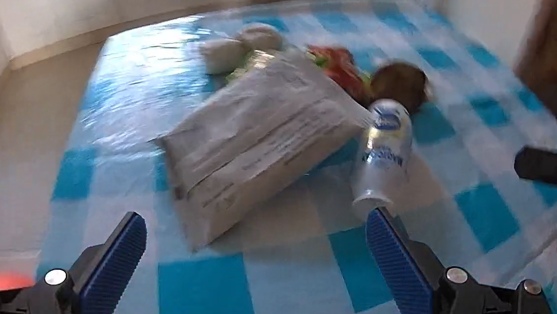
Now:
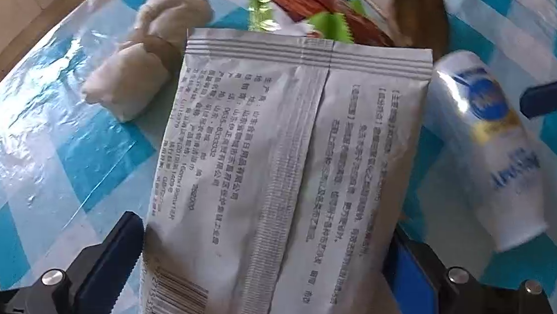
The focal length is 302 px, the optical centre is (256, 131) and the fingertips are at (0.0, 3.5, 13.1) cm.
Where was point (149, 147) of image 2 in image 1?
[214, 88]
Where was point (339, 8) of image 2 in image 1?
[340, 62]
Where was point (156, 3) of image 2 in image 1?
[255, 26]
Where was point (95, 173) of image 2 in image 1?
[177, 86]
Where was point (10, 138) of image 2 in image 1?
[137, 54]
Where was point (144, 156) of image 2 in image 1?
[209, 90]
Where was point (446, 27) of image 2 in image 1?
[415, 105]
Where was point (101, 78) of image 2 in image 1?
[208, 47]
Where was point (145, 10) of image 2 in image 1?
[248, 27]
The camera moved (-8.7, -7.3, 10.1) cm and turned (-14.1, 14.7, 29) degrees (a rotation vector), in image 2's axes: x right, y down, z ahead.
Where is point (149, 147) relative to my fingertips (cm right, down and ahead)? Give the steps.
In image 1: (214, 88)
Lens distortion: small
With the camera's turn undone = (214, 88) rotated by (14.1, -14.7, -29) degrees = (89, 55)
Disparity in y = 55 - 147 = -92 px
Pixels from centre = 55 - 131 = -76 px
Depth = (focal length * move down - pixels from centre * move ahead) / disparity = (302 * (-7.3) - (-76) * 10.1) / (-92) = (-2204.6 - (-767.6)) / (-92) = -1437 / (-92) = 15.6 cm
Right of the camera: about -5.8 cm
Down from the camera: about 0.8 cm
From the fingertips = (right, down, depth) - fingertips = (-5.8, 0.8, 15.6) - (0.0, 3.5, 13.1) = (-5.8, -2.7, 2.5) cm
Is that point where the fingertips would close? no
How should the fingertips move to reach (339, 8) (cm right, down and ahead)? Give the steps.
In image 1: (340, 62)
Lens distortion: large, but it mostly cancels out here
With the camera's turn undone = (340, 62) rotated by (14.1, -14.7, -29) degrees = (201, -33)
Disparity in x = 201 - 339 = -138 px
Pixels from centre = 201 - 256 = -55 px
Depth = (focal length * move right - pixels from centre * move ahead) / disparity = (302 * (-8.7) - (-55) * 10.1) / (-138) = (-2627.4 - (-555.5)) / (-138) = -2071.9 / (-138) = 15.0 cm
Right of the camera: about 4.5 cm
Down from the camera: about -6.7 cm
From the fingertips = (right, down, depth) - fingertips = (4.5, -6.7, 15.0) - (0.0, 3.5, 13.1) = (4.5, -10.2, 1.9) cm
Is that point where the fingertips would close? no
